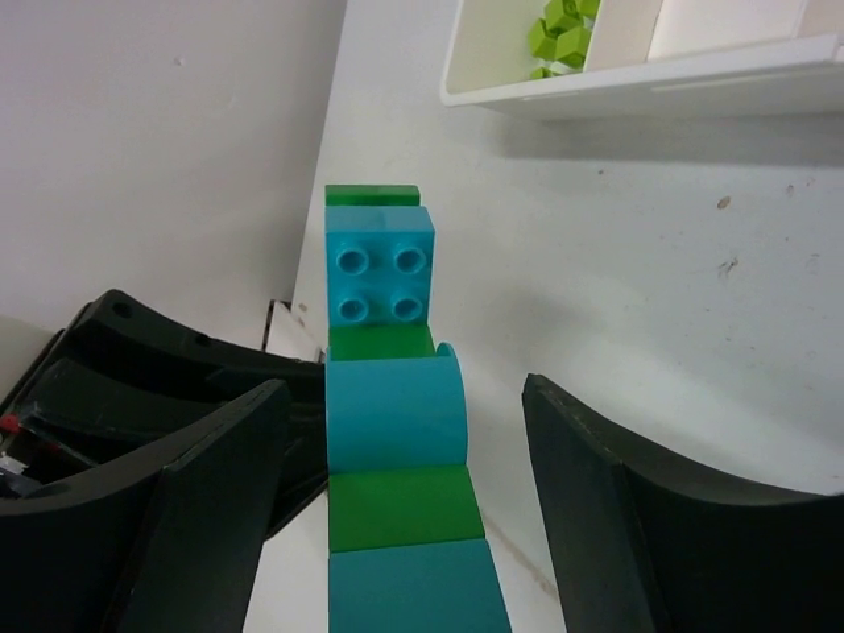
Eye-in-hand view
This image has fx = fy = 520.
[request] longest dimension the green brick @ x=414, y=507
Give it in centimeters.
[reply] 3.0cm.
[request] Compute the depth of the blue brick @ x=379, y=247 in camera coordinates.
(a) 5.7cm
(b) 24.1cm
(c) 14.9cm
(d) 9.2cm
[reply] c
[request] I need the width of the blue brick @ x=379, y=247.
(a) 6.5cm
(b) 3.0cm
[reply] b
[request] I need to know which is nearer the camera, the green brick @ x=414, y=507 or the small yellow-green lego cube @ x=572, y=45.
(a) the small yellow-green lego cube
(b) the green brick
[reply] b
